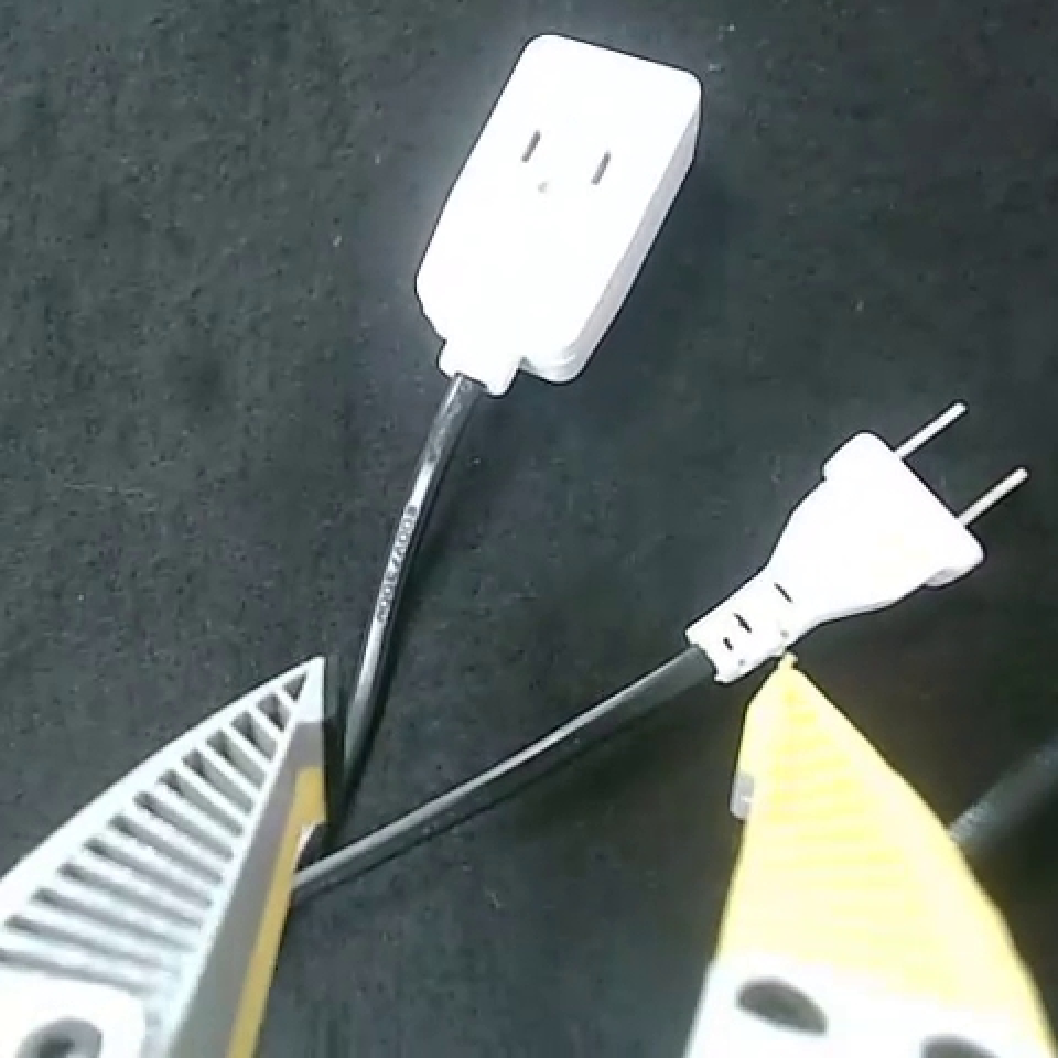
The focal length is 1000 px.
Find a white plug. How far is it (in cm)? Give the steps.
Position in the image: (565, 192)
Edge pixels: (473, 378), (629, 57)
Apparent span = sqrt((629 - 473)^2 + (378 - 57)^2) = 357 px
Actual span: about 5.5 cm
Depth = focal length * actual span / apparent span = 1000 * 5.5 / 357 = 15.4 cm
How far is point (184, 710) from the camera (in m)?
0.171
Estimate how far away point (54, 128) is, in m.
0.200
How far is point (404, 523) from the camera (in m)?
0.163
